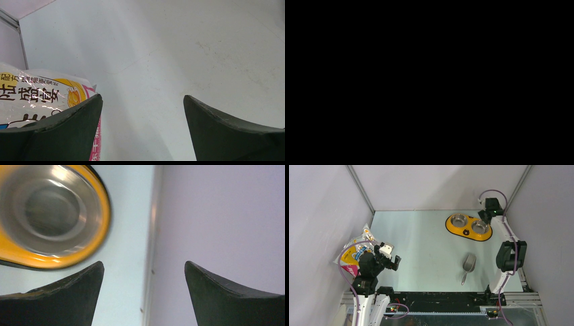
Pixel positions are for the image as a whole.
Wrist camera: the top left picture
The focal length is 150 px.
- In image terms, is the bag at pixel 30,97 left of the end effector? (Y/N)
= Y.
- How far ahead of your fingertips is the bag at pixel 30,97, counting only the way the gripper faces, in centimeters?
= 4.0
